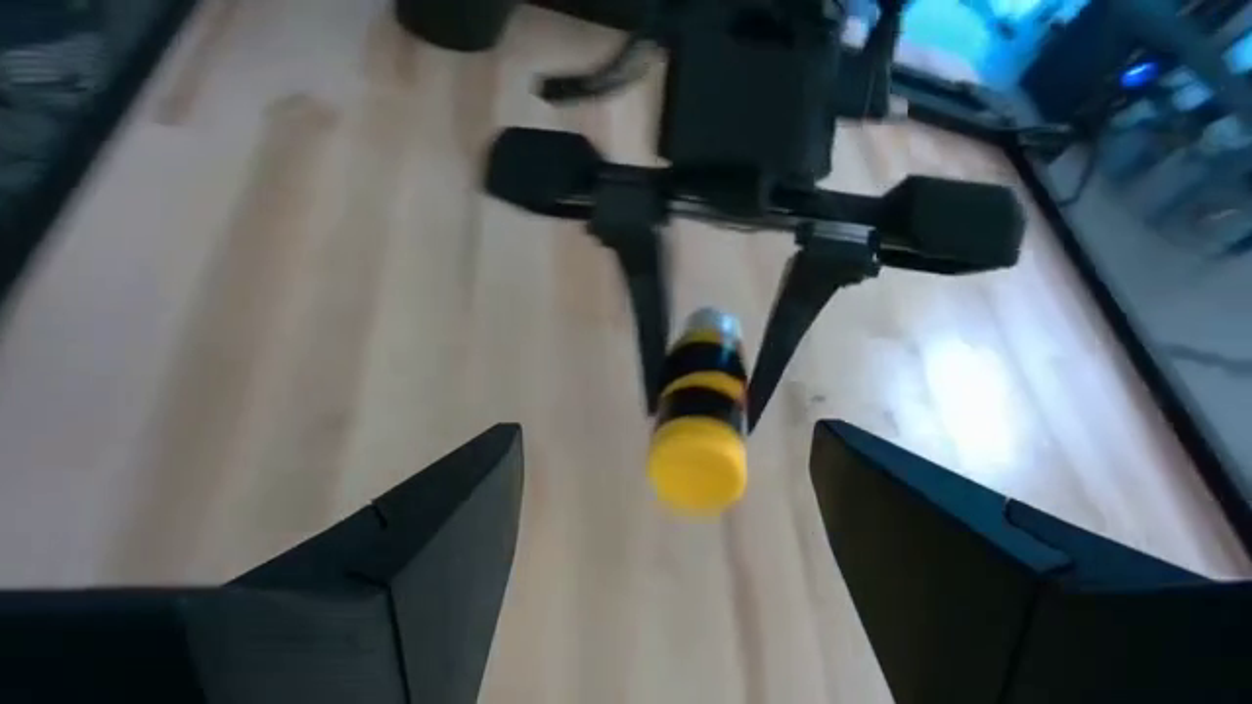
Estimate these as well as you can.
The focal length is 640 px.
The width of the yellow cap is 3.1 centimeters.
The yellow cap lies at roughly 20.7 centimeters from the camera.
